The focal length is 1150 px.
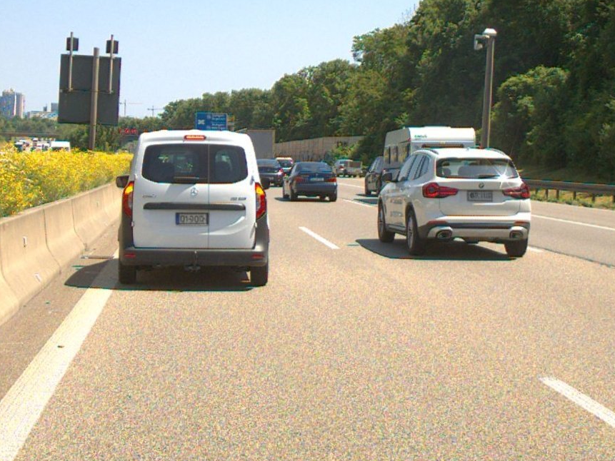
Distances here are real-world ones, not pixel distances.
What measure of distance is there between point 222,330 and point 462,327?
223 cm

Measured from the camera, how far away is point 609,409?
24.3 feet

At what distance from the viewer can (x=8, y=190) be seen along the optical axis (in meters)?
12.1

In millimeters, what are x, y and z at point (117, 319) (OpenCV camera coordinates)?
(-1791, 799, 10828)

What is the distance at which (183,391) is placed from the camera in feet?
24.8

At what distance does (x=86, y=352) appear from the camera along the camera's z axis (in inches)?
355

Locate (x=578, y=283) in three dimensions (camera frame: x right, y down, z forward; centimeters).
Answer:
(338, 63, 1473)

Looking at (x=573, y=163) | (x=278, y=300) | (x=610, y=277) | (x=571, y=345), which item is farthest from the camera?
(x=573, y=163)

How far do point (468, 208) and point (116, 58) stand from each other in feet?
62.1

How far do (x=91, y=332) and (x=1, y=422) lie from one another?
10.9 ft

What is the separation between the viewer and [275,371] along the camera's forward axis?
837cm

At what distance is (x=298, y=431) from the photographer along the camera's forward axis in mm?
6616

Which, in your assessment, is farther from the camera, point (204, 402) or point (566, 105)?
point (566, 105)

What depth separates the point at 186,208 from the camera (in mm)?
12805

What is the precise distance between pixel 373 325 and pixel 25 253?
166 inches

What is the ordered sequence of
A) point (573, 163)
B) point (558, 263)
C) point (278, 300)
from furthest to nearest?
point (573, 163) > point (558, 263) > point (278, 300)

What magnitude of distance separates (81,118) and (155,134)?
71.8 ft

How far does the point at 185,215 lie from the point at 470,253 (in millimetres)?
7417

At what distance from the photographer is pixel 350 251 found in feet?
62.5

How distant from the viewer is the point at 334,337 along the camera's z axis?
9951 mm

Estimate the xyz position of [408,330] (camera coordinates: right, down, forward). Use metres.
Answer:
(0.89, 0.85, 10.45)

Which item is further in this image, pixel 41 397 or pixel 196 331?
pixel 196 331

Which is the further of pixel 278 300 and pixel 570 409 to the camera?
pixel 278 300
